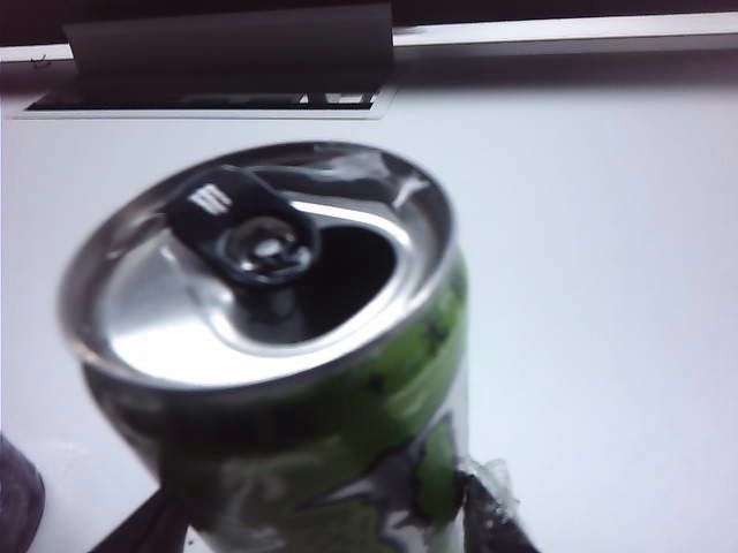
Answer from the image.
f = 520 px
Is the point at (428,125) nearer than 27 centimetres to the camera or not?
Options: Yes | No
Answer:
No
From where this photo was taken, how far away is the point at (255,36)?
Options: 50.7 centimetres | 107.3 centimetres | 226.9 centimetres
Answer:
50.7 centimetres
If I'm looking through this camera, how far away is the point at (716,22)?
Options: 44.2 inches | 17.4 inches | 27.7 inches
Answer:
17.4 inches
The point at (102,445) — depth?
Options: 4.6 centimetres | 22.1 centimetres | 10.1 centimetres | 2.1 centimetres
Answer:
22.1 centimetres
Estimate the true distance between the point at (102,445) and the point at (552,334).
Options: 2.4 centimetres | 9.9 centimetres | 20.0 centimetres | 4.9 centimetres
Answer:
20.0 centimetres
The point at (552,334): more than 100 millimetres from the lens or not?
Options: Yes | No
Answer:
Yes
